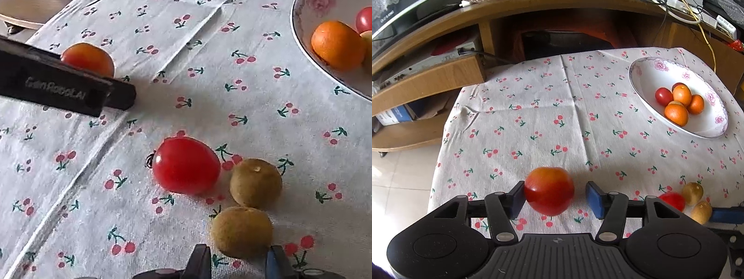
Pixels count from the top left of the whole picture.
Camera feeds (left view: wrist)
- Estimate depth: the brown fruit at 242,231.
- 0.145 metres.
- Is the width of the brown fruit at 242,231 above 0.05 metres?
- Nope
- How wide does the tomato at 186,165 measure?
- I'd say 0.035 metres.
